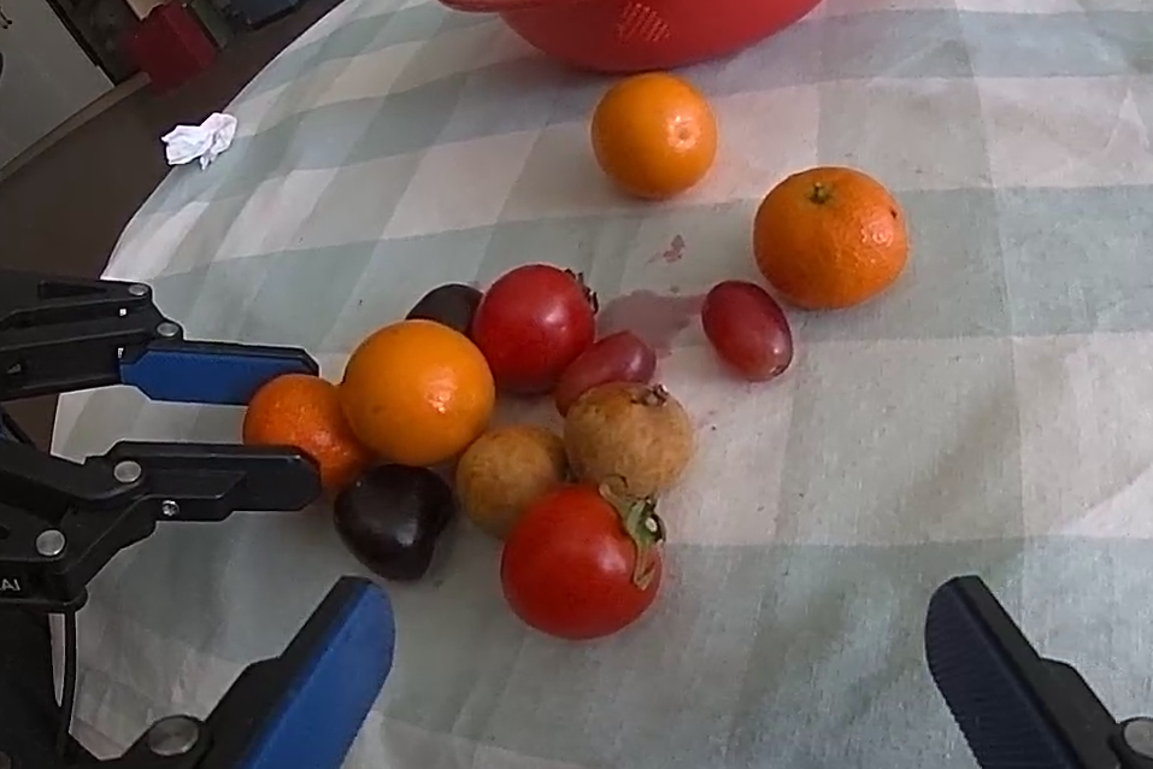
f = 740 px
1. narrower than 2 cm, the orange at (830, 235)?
no
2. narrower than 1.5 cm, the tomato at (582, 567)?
no
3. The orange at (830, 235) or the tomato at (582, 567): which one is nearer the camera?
the tomato
